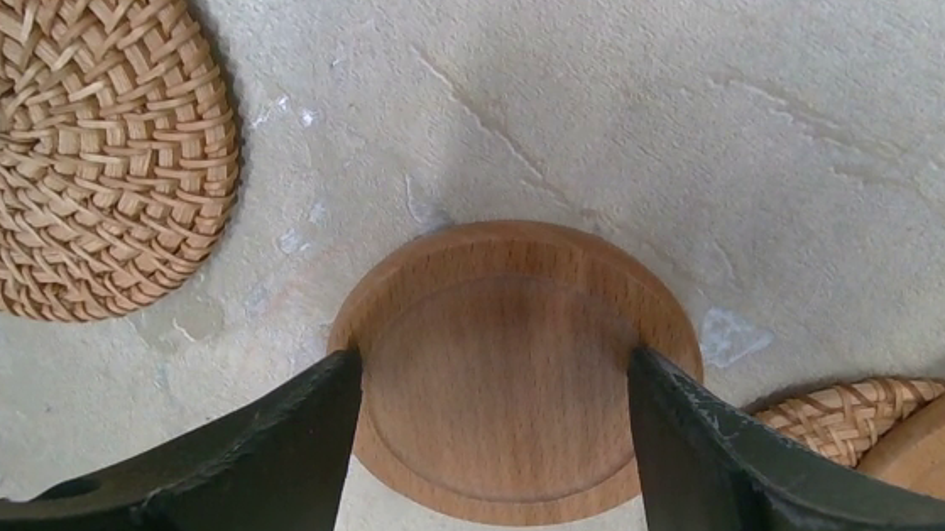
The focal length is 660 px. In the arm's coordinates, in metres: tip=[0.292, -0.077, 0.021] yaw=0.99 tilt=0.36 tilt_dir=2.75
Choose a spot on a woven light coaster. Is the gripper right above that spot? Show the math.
Woven light coaster: pixel (839, 421)
Spot straight below the gripper: (496, 352)
Gap right in the picture ≈ 0.082 m
Gap up in the picture ≈ -0.018 m
Picture right, in the arm's axes = (cos(yaw), sin(yaw)) = (cos(0.99), sin(0.99)) = (0.549, 0.836)
Picture up, in the arm's axes = (-sin(yaw), cos(yaw)) = (-0.836, 0.549)
Move = gap right · picture right + gap up · picture up = 0.082 · (0.549, 0.836) + (-0.018) · (-0.836, 0.549) = (0.060, 0.059) m
Target = tip + move = (0.292, -0.077) + (0.060, 0.059) = (0.352, -0.018) m
Distance to move = √(0.060² + 0.059²) = 0.084 m
Lined up (within 0.02 m)? 0.084 ≥ 0.02, so no
